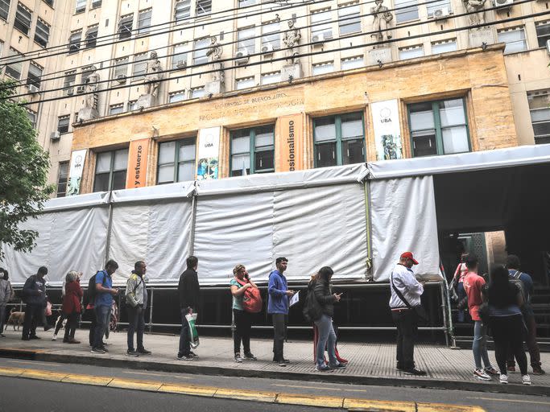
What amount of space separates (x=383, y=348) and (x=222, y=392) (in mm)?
5832

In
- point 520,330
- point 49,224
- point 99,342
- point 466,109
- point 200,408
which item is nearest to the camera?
point 200,408

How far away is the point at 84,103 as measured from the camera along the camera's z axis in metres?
25.1

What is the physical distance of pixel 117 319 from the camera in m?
13.4

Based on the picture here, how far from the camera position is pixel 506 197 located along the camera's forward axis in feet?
41.3

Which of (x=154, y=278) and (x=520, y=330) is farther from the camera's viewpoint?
(x=154, y=278)

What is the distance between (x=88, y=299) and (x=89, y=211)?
5137mm

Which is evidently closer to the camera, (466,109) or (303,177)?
(303,177)

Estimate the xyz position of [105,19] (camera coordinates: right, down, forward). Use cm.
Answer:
(-1208, -1325, 2860)

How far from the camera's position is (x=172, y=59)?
26022mm

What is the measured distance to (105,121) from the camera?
22283 millimetres

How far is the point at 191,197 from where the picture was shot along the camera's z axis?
40.1ft

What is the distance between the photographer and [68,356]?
818 cm

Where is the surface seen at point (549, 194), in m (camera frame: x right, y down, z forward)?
(8.23, -0.35, 12.47)

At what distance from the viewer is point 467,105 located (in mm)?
17146

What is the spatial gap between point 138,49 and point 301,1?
11.4m

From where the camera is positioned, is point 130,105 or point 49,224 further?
point 130,105

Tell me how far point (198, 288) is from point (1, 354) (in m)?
4.71

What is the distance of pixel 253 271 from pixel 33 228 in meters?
8.76

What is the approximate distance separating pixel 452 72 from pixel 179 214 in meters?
12.8

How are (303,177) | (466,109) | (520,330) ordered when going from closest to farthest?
(520,330) < (303,177) < (466,109)

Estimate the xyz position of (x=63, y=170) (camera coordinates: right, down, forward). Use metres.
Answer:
(-14.45, -2.39, 27.36)

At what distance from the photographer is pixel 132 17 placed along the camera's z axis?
27988 mm
